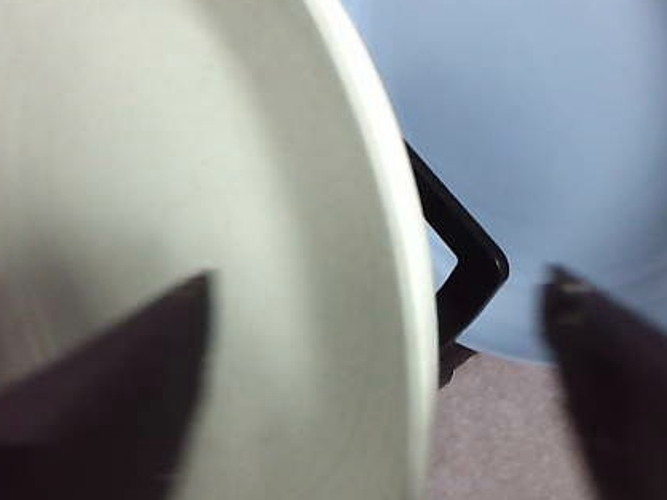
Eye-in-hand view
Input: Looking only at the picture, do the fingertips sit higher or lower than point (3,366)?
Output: higher
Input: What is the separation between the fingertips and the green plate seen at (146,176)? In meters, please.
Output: 0.084
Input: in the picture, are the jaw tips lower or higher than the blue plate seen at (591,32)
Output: lower
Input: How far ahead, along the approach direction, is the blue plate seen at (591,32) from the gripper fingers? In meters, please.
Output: 0.122
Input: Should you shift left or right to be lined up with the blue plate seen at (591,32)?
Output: right
